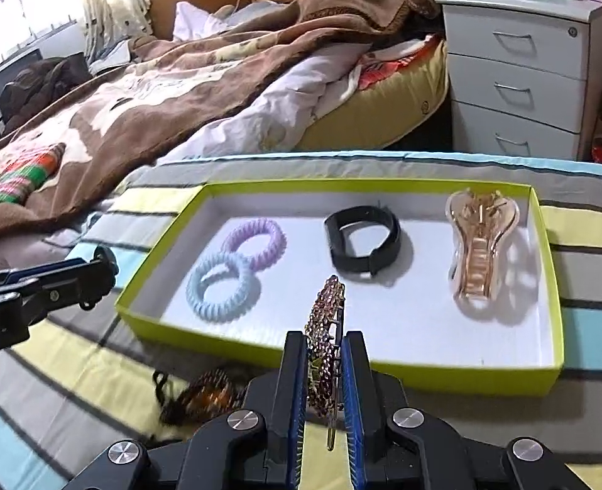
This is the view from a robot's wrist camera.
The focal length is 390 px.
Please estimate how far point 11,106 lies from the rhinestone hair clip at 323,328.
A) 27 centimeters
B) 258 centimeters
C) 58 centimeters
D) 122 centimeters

B)

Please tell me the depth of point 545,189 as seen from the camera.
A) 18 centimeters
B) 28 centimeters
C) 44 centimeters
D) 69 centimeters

B)

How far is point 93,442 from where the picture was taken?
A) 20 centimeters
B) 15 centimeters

A)

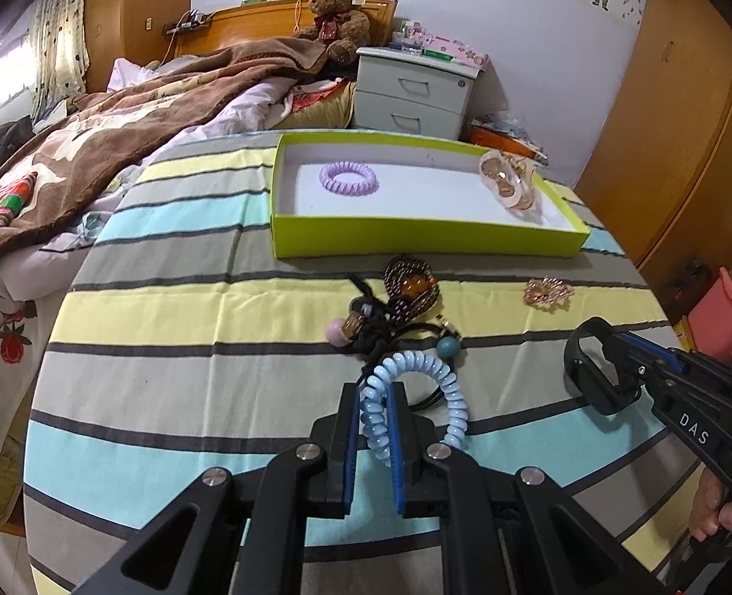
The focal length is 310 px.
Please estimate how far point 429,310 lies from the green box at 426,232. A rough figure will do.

5 centimeters

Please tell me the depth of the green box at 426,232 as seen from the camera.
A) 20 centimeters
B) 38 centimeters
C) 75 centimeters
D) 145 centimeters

A)

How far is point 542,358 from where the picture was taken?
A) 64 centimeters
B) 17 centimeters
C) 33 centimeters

B)

